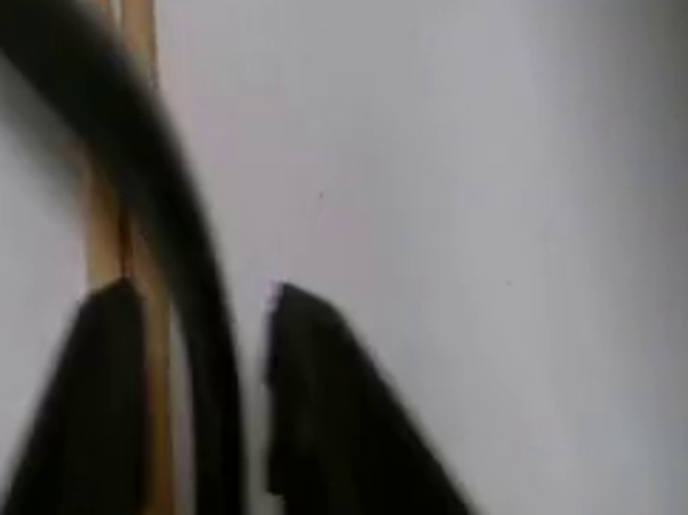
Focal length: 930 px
I need to know: is the surface at [641, 24] over 50 centimeters from the camera?
Answer: No
Looking at this photo, what's the depth of the surface at [680, 326]? A rough figure will do.
Answer: Around 19 centimeters
How far are the surface at [12, 321] and the surface at [680, 326] from each other? A rough figure will do.
Answer: Around 13 centimeters
I need to know if the surface at [222, 32] is closer than 7.8 centimeters to the camera.
Answer: No
Tell me the distance from the viewpoint to the surface at [276, 171]. A rough figure will do.
Answer: Around 17 centimeters
please estimate depth for the surface at [12, 321]
A rough figure will do.
Answer: Around 15 centimeters
